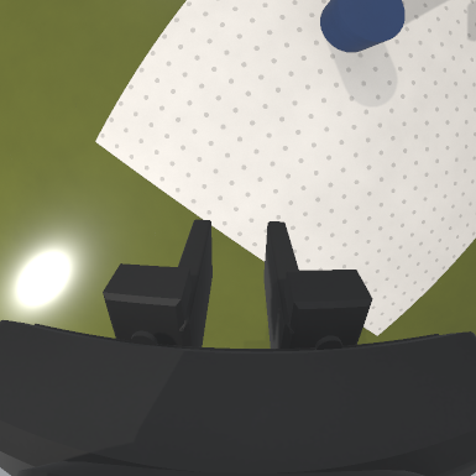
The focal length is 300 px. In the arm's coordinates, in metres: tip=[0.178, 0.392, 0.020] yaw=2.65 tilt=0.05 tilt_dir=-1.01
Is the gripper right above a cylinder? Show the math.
Cylinder: pixel (362, 14)
Where the gripper would land: (246, 174)
Offset right in the image ≈ 0.060 m
Offset up in the image ≈ 0.102 m
Image right, in the arm's axes = (cos(yaw), sin(yaw)) = (cos(2.65), sin(2.65)) = (-0.882, 0.472)
Image up, in the arm's axes = (-sin(yaw), cos(yaw)) = (-0.472, -0.882)
Move = offset right × image right + offset up × image up = 0.060 × (-0.882, 0.472) + 0.102 × (-0.472, -0.882) = (-0.101, -0.062) m
Target = tip + move = (0.178, 0.392) + (-0.101, -0.062) = (0.077, 0.330) m
Length of the move = √((-0.101)² + (-0.062)²) = 0.119 m
Lined up (within 0.02 m)? 0.119 ≥ 0.02, so no
